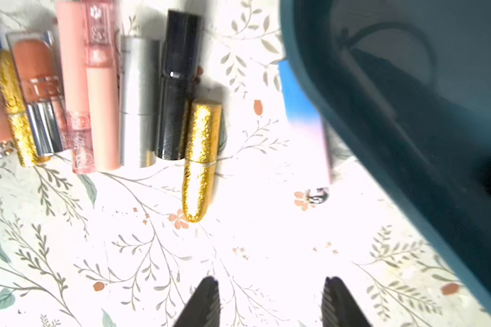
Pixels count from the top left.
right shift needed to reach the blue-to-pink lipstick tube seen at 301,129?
Yes
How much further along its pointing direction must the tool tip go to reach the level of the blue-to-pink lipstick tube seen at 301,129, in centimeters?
8.9 cm
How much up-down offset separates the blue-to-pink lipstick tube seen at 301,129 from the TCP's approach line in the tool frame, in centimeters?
0.6 cm up
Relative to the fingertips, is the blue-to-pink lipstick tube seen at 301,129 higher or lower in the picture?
Higher
